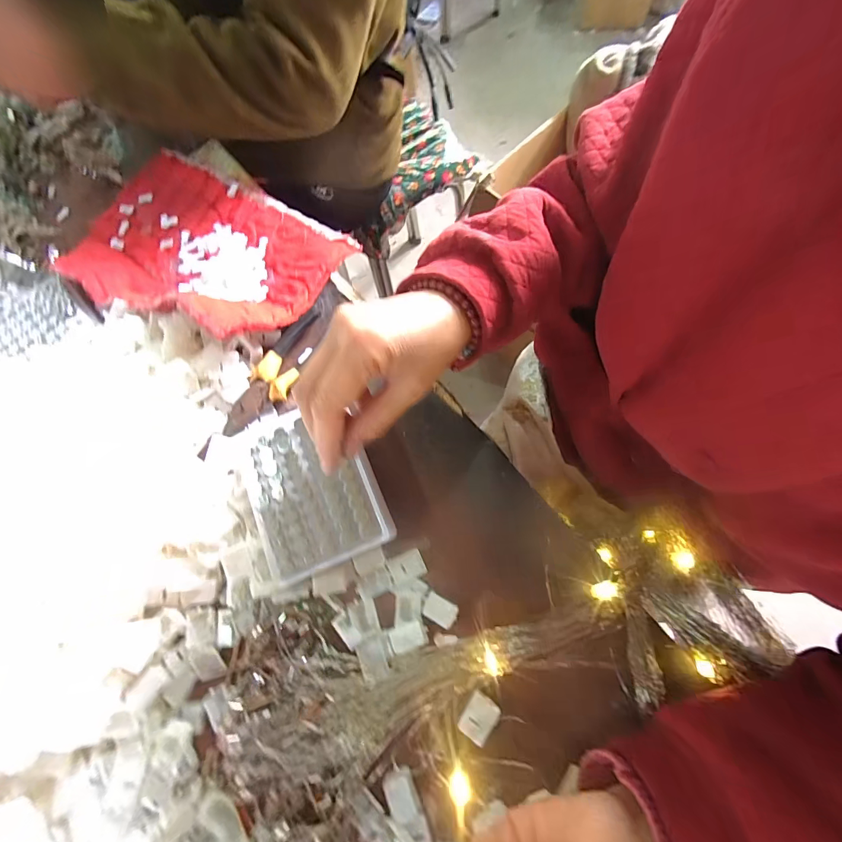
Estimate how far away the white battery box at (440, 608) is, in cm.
29.5
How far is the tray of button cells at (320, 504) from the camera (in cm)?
31.4
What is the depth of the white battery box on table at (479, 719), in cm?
26.8
